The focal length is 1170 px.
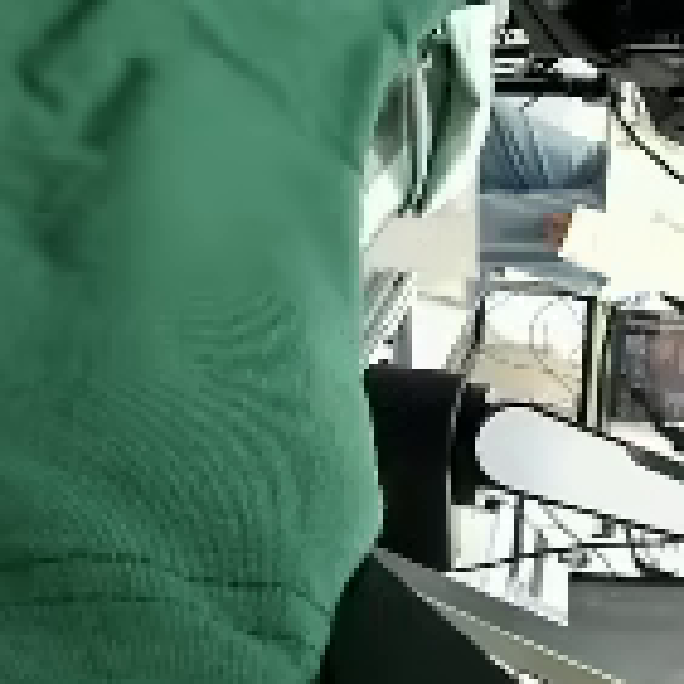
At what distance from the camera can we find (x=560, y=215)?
2.185 m

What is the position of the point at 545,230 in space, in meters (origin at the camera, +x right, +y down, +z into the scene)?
(0.380, -0.208, 2.202)

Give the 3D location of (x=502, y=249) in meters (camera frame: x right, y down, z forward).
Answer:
(0.305, -0.176, 2.246)

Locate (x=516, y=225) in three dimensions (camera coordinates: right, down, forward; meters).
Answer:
(0.327, -0.218, 2.207)

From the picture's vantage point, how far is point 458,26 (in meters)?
0.906

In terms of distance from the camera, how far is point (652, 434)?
316.4cm

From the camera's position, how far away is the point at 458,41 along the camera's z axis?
2.981 ft

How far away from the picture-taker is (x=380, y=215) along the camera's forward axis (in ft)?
2.852

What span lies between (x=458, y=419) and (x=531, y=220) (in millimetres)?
1489

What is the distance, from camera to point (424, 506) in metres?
0.767

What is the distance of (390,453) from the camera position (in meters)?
0.758

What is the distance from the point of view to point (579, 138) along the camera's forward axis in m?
2.338

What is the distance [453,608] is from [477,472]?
0.200m

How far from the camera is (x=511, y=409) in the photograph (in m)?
0.753
